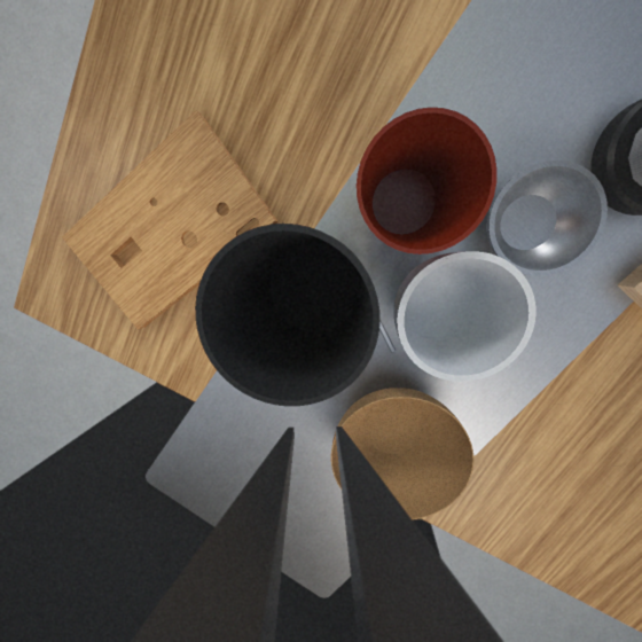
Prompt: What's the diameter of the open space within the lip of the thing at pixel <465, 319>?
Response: ~8.7cm

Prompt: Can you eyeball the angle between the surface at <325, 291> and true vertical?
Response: ~90 degrees

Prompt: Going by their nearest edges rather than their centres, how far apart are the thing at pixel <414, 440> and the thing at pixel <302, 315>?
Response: ~5.6cm

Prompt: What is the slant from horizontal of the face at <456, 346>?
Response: ~76 degrees

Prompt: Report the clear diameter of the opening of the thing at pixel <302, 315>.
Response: ~8.9cm

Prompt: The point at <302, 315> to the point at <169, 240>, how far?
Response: ~14.2cm

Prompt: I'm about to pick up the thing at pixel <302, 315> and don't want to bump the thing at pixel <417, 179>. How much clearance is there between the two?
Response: ~1.8cm

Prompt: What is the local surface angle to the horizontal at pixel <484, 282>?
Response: ~75 degrees

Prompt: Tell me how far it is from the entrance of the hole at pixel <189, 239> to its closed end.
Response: ~0.4cm

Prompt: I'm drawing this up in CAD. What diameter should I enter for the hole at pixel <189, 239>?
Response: ~1.5cm

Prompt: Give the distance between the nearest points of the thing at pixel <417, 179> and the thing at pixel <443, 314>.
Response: ~0.9cm

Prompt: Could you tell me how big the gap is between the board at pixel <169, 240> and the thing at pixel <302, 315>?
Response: ~2.3cm

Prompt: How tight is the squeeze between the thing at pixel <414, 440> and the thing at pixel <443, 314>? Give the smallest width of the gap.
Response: ~2.6cm

